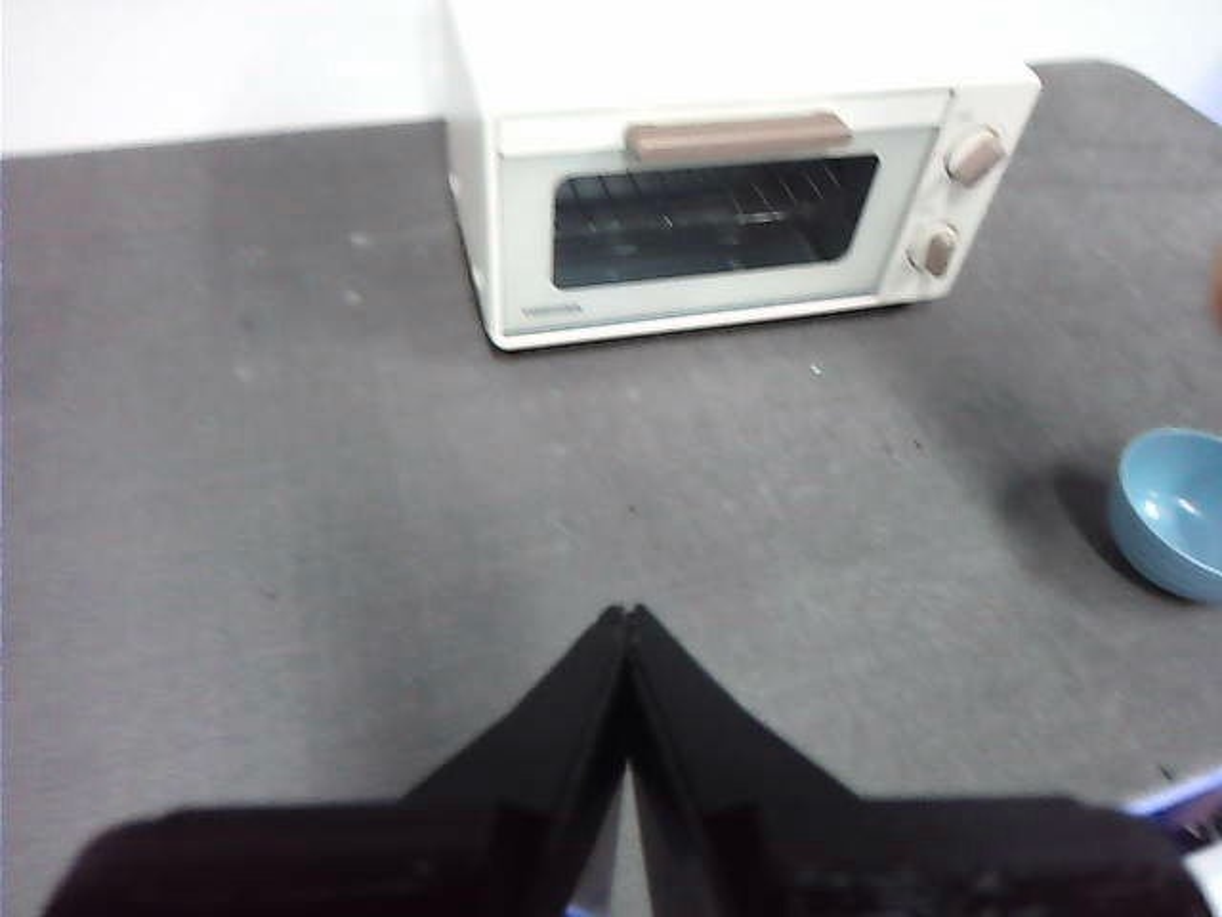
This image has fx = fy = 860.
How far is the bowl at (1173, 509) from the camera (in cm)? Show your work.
Real size ≈ 10.7 cm
Opposite edges: (1164, 428), (1164, 591)
Size in the image = 591 - 428 = 163 px
Depth = focal length × real size / size in the image = 860 × 10.7 / 163 = 56.5 cm
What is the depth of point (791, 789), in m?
0.08
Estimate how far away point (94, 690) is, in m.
0.45
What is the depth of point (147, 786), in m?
0.42
